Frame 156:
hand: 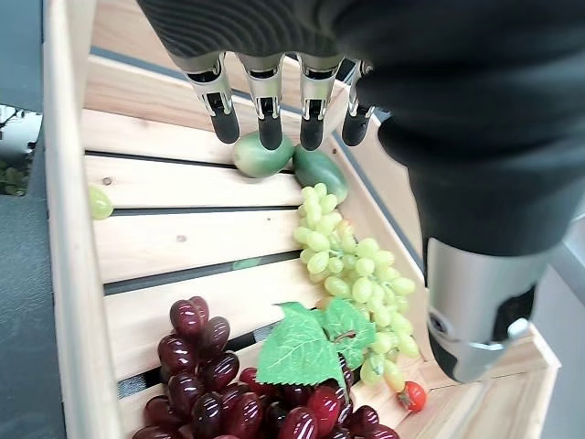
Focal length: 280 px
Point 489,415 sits twenty-four centimetres from the camera.
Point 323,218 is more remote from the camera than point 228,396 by eighteen centimetres.
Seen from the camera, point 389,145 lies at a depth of seven centimetres.
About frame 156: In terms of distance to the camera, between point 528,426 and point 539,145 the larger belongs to point 528,426.
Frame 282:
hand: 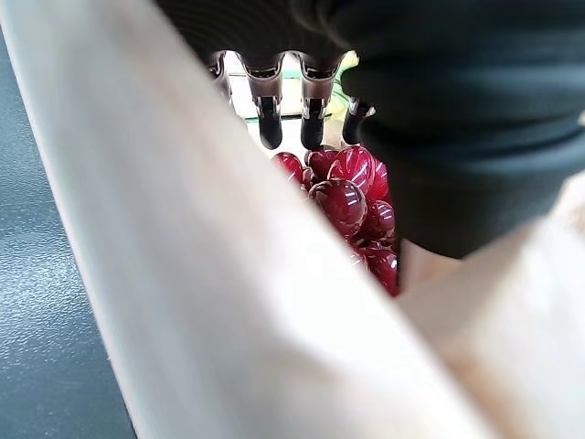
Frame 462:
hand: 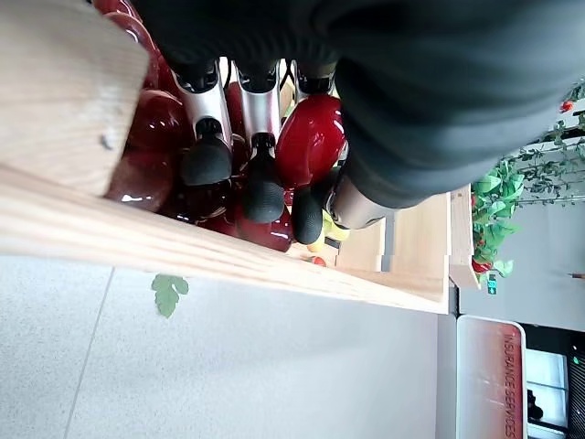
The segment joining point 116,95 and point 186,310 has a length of seventy-five centimetres.
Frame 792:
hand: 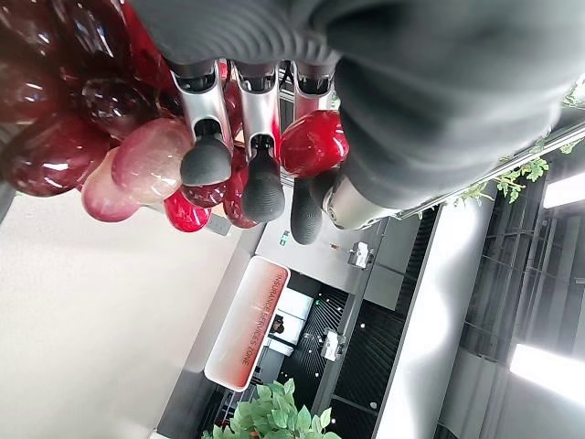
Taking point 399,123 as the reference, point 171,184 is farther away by six centimetres.
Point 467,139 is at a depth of six centimetres.
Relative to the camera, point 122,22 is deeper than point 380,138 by six centimetres.
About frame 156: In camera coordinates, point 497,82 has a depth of five centimetres.
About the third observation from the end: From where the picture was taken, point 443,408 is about six centimetres away.
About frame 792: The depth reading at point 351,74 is six centimetres.
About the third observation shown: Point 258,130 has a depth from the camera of twelve centimetres.
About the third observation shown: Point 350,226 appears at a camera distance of eleven centimetres.
